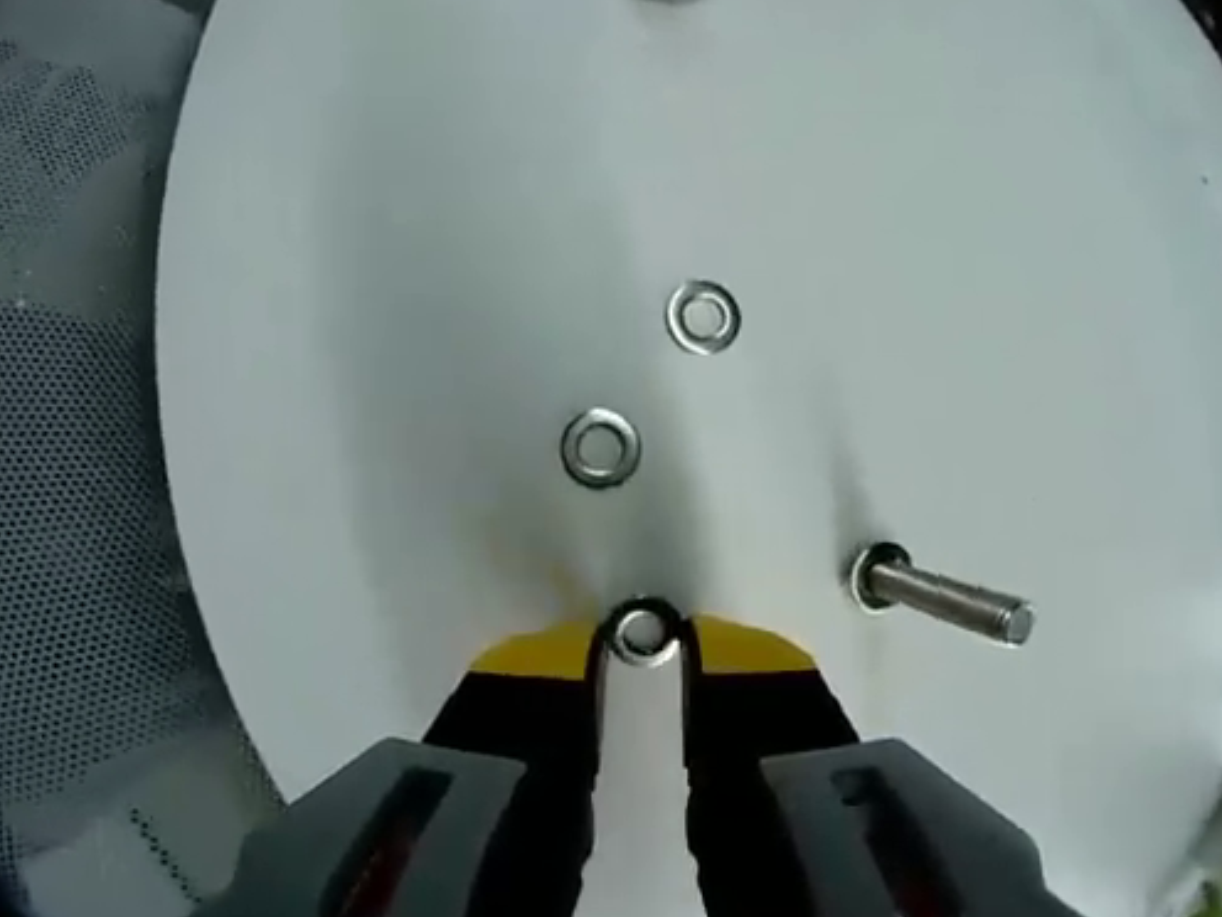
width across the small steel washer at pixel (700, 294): 1.9 cm
